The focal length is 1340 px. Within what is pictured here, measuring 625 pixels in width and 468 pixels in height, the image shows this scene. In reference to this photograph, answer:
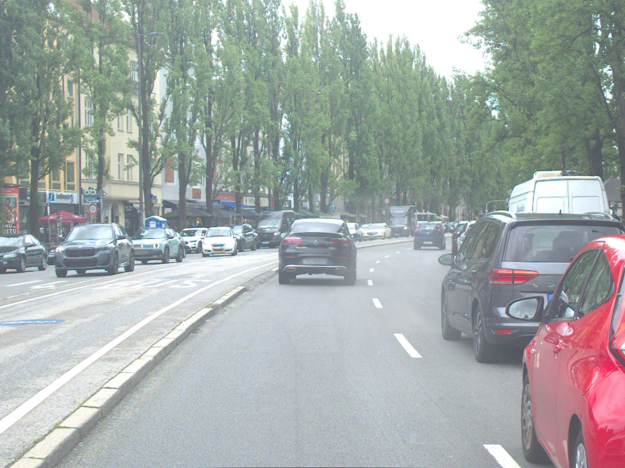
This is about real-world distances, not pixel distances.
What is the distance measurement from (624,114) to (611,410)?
41.7 metres

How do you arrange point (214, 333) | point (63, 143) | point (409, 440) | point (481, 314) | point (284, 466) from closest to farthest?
point (284, 466), point (409, 440), point (481, 314), point (214, 333), point (63, 143)

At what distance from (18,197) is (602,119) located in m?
31.3

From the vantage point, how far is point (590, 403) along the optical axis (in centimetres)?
598

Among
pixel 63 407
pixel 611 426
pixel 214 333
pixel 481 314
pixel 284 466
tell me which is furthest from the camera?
pixel 214 333

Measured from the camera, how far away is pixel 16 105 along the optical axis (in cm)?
6935

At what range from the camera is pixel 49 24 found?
7256 cm

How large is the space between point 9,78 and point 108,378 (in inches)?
2336

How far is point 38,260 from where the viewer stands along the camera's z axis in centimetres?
4767

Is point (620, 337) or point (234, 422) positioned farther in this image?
point (234, 422)

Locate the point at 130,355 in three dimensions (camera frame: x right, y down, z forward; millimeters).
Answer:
(-1888, 1249, 13844)

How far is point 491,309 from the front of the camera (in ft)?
46.1

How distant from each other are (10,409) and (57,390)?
107 centimetres

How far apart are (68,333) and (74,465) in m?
8.68

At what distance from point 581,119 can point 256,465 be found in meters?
38.1

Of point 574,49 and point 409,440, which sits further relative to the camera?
point 574,49

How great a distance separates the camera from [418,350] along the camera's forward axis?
15.8m

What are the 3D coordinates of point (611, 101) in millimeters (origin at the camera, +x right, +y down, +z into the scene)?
(10358, -4584, 46493)

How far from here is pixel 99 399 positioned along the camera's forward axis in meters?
10.5

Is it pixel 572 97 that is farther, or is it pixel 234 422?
pixel 572 97

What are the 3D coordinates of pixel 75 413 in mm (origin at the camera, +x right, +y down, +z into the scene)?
(-1715, 1294, 9689)

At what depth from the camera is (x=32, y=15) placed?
6732 cm

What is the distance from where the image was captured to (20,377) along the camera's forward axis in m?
12.1
